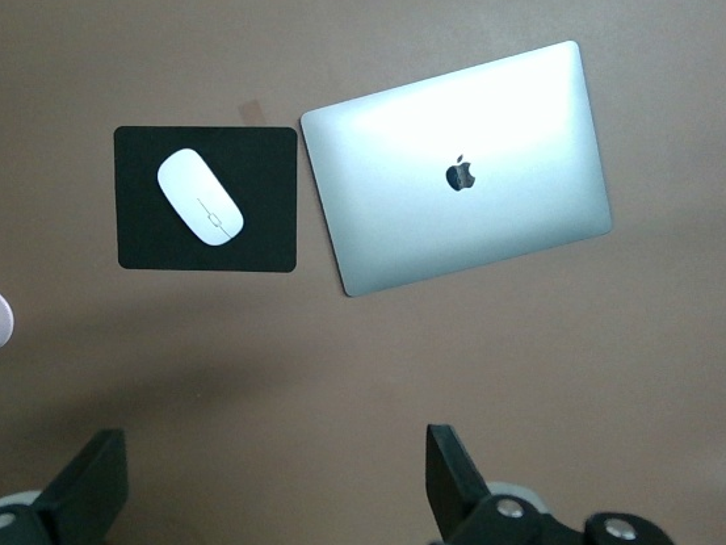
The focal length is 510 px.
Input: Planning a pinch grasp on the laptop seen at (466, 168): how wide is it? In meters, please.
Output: around 0.210m
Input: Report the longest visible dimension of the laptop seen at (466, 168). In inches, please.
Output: around 11.9in
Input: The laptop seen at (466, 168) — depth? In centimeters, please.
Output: around 55.0cm
